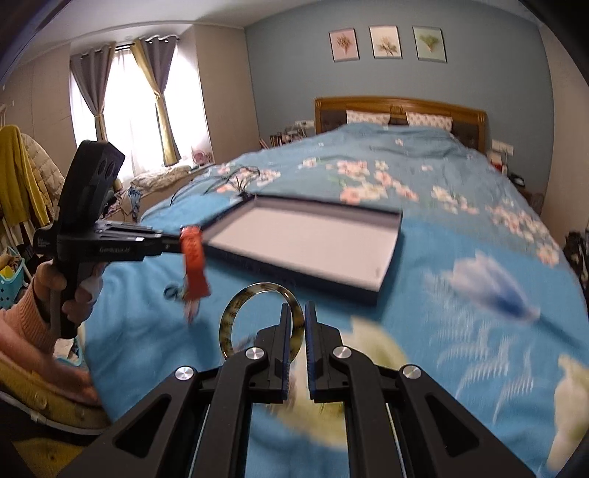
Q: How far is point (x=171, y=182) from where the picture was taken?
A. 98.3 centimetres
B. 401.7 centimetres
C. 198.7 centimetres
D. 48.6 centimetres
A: C
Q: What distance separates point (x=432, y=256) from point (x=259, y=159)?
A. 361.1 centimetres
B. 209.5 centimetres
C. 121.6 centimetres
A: C
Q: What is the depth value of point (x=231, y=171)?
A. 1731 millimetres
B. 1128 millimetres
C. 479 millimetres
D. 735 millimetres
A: B
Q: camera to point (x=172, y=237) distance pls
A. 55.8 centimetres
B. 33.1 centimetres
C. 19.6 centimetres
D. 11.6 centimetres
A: C
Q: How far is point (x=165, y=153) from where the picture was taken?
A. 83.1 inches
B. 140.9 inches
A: A
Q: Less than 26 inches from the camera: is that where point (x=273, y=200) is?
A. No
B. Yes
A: B
